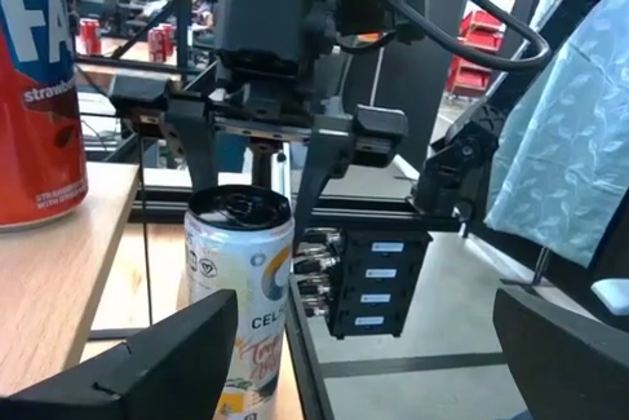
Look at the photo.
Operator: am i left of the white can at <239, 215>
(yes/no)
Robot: No.
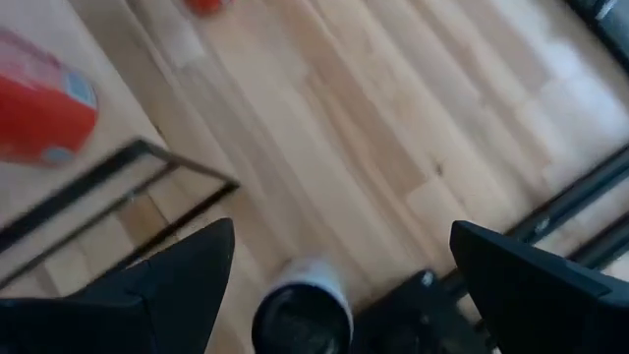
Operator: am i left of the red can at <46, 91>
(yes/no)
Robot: No.
